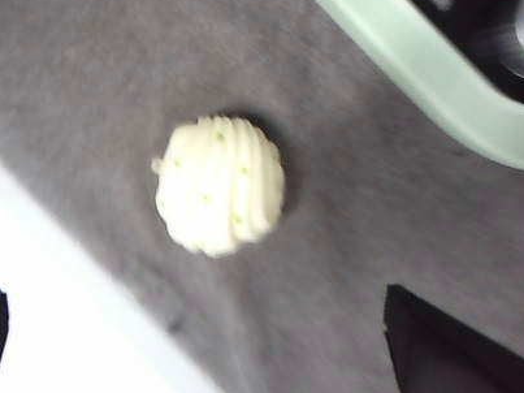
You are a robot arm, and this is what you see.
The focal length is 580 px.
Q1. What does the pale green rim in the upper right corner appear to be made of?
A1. It appears to be made of smooth plastic.

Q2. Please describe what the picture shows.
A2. A cream-coloured, ridged, bun-like item with small green specks rests on a grey surface, with part of a pale green object at the upper right and dark shapes at the edges of the view.

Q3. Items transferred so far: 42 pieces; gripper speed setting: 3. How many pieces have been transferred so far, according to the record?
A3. According to the record, 42 pieces have been transferred so far.

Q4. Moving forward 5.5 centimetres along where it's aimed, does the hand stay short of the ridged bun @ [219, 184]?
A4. yes

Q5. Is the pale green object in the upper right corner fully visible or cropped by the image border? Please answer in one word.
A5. Cropped

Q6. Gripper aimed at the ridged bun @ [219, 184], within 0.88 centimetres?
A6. no

